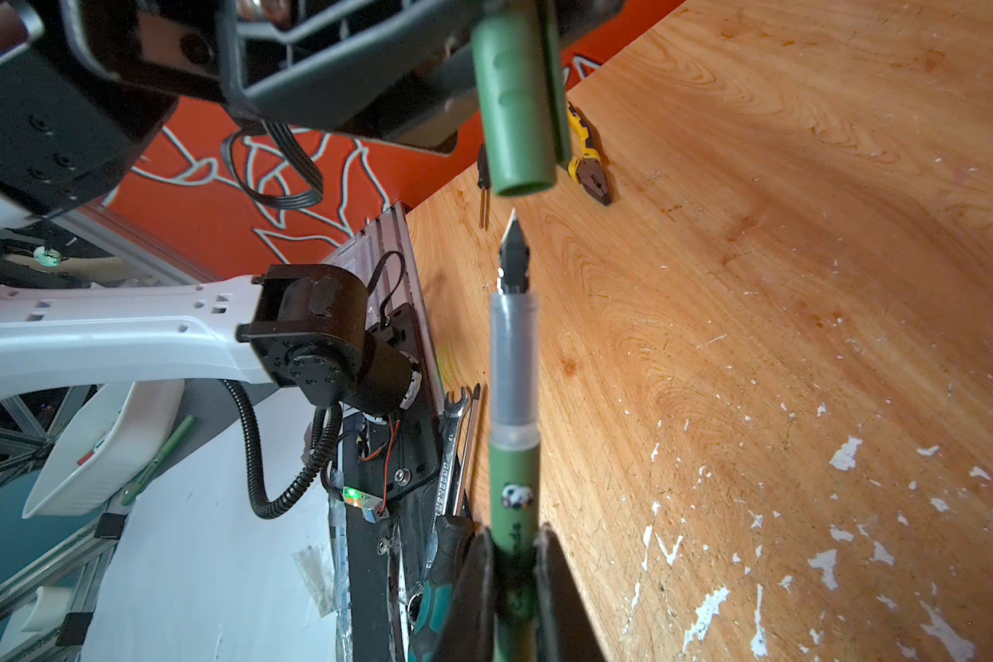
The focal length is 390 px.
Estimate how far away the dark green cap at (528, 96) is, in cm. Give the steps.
Actual size ~ 1.7 cm
Endpoints: (479, 102), (565, 92)
Apparent size = sqrt((565 - 479)**2 + (102 - 92)**2) = 87 px
Depth = focal length * actual size / apparent size = 390 * 1.7 / 87 = 7.6 cm
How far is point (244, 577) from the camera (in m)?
0.372
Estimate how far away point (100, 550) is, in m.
0.509
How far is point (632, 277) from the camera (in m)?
0.328
